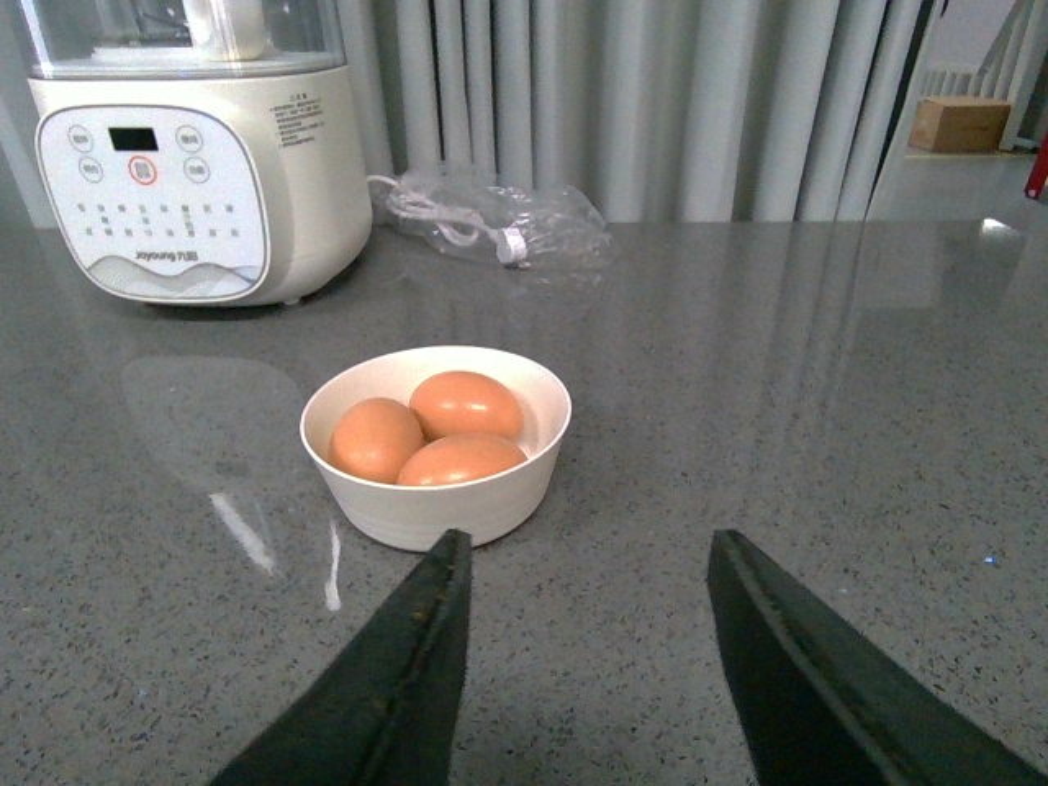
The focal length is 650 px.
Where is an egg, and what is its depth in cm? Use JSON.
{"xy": [460, 457], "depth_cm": 26.4}
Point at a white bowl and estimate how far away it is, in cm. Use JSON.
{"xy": [405, 516], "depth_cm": 25.6}
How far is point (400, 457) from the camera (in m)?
0.28
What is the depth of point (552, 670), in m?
0.23
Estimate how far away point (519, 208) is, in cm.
58.7
